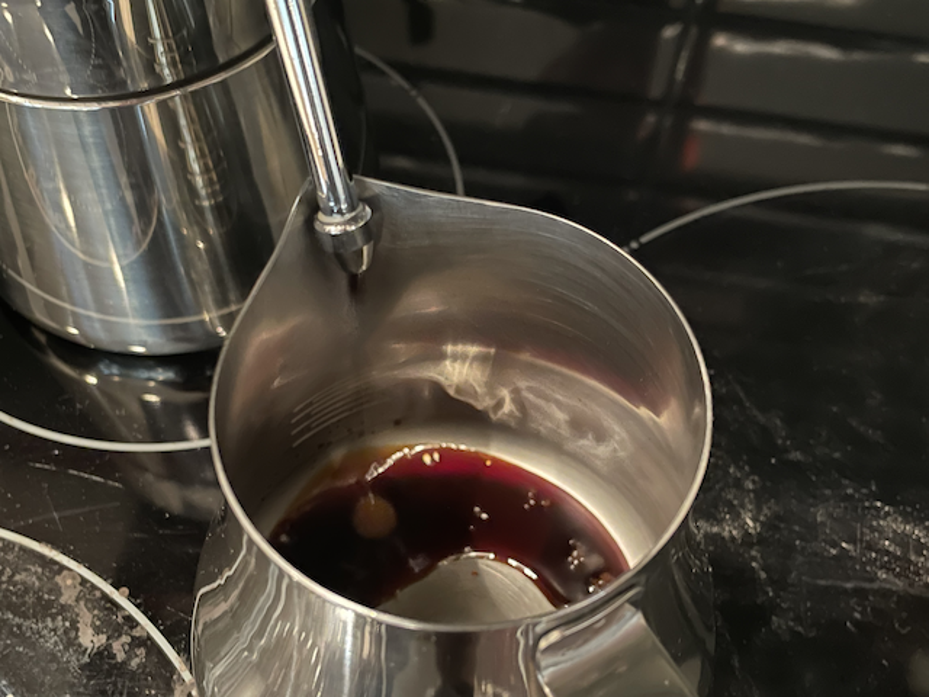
Question: How far does the camera sit from the dark coffee liquid? [inches] Roughly is fine. Leave out the unit.
Answer: 10

Question: Work out how far the metal nozzle tip is from the camera's viewpoint. [inches] Roughly is fine. Leave out the unit.
Answer: 9

Question: How far apart, point to point, are the dark coffee liquid at (442,524) and the spot at (158,28)? [inches] Roughly is fine. Leave out the unit.
Answer: 4

Question: Could you check which is nearer to the camera, the spot at (35,282) or the spot at (158,28)?
Answer: spot at (158,28)

Question: What distance separates the spot at (270,310) from the camera? [inches] Roughly is fine. Leave out the unit.
Answer: 9

Question: What's the camera depth reading for the spot at (443,402)? [inches] Roughly is fine. Leave out the unit.
Answer: 11

